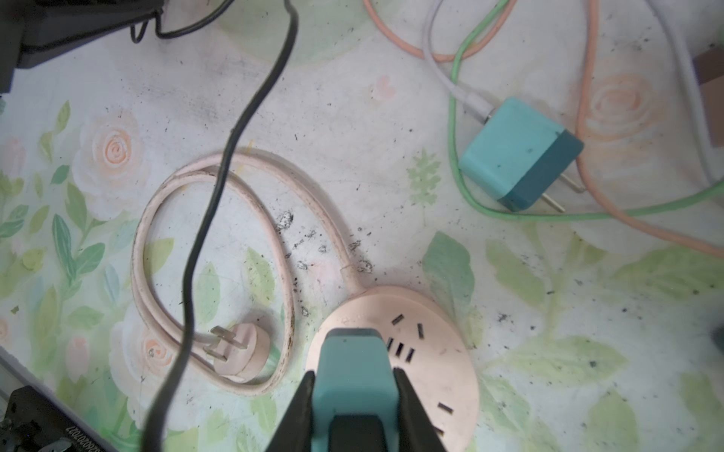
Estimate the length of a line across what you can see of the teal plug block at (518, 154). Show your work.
Physical span ≈ 4.4 cm
Edges: (484, 127), (553, 182)
Span in pixels = √((553 − 484)² + (182 − 127)²) = 88 px
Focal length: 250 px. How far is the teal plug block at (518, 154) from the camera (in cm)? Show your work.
Depth = focal length × physical span / span in pixels = 250 × 4.4 / 88 = 12.5 cm
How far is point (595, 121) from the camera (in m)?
0.147
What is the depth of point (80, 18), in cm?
11.4
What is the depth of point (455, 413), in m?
0.137
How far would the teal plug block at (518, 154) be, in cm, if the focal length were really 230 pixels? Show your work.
Depth = focal length × physical span / span in pixels = 230 × 4.4 / 88 = 11.5 cm
